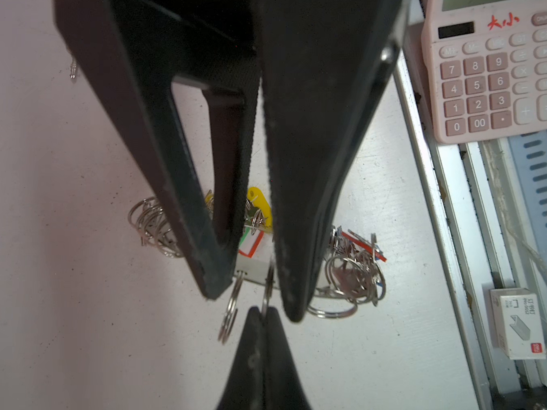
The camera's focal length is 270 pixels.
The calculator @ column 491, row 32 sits 32 centimeters from the gripper's fingertips.
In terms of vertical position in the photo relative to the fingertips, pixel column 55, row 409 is further down.
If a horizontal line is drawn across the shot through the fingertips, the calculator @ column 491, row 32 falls above it.
